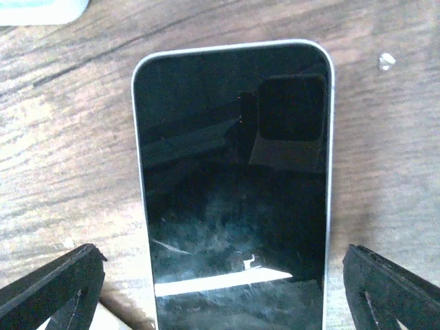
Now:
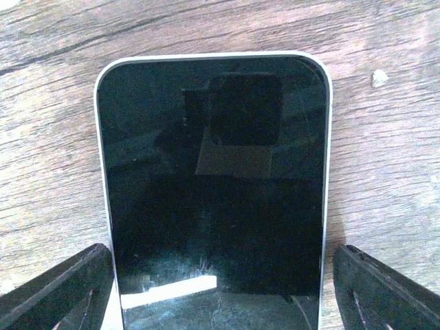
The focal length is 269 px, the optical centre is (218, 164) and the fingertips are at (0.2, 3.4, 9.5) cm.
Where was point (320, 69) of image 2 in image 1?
[321, 54]
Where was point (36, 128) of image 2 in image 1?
[90, 113]
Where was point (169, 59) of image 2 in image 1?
[192, 52]
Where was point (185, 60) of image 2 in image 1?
[205, 52]
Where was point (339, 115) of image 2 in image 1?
[346, 97]
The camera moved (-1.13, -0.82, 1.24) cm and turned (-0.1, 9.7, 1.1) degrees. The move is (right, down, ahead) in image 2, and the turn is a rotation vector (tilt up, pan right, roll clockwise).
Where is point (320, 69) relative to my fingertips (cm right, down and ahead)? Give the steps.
Match in image 1: (321, 54)
Lens distortion: small
Without the rotation = (321, 54) rotated by (0.1, -9.7, -1.1) degrees = (270, 57)
Disparity in x = 270 - 320 = -50 px
Pixels from centre = 270 - 218 = 52 px
Depth = (focal length · move right - pixels from centre · move ahead) / disparity = (269 · (-1.13) - 52 · 1.24) / (-50) = (-303.97 - 64.48) / (-50) = -368.45 / (-50) = 7.4 cm
Right of the camera = (x - centre x) · depth / focal length = (320 - 218) · 7.4 / 269 = 2.8 cm
Down from the camera = (y - centre y) · depth / focal length = (69 - 164) · 7.4 / 269 = -2.6 cm
Offset = (right, down, depth) - fingertips = (2.8, -2.6, 7.4) - (0.2, 3.4, 9.5) = (2.6, -6.0, -2.1) cm
Would closing now pinch that exact spot? no
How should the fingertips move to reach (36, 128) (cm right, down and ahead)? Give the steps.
Match in image 1: (90, 113)
Lens distortion: small
Without the rotation = (90, 113) rotated by (0.1, -9.7, -1.1) degrees = (27, 110)
Disparity in y = 110 - 128 = -18 px
Pixels from centre = 110 - 164 = -54 px
Depth = (focal length · move down - pixels from centre · move ahead) / disparity = (269 · (-0.82) - (-54) · 1.24) / (-18) = (-220.58 - (-66.96)) / (-18) = -153.62 / (-18) = 8.5 cm
Right of the camera = (x - centre x) · depth / focal length = (36 - 218) · 8.5 / 269 = -5.8 cm
Down from the camera = (y - centre y) · depth / focal length = (128 - 164) · 8.5 / 269 = -1.1 cm
Offset = (right, down, depth) - fingertips = (-5.8, -1.1, 8.5) - (0.2, 3.4, 9.5) = (-6.0, -4.5, -1.0) cm
Would closing now pinch that exact spot? no
